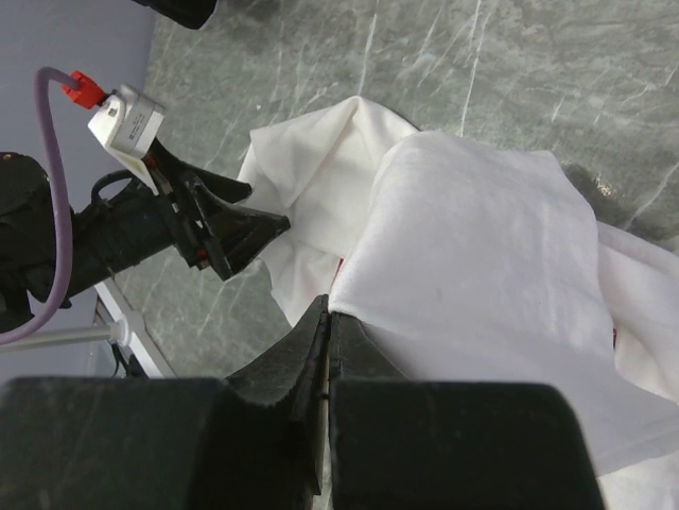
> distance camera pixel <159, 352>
645 mm
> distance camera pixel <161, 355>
642 mm
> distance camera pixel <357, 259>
144 mm
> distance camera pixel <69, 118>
663 mm
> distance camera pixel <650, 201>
234 mm
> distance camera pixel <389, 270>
144 mm
